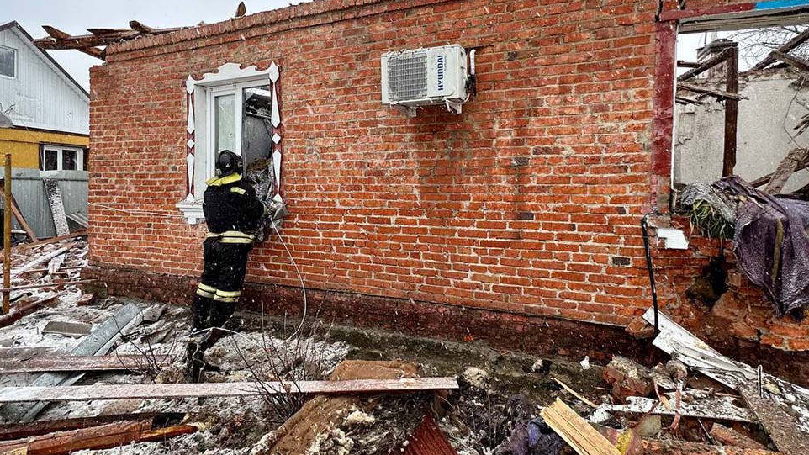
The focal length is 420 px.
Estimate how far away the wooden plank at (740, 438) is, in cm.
246.7
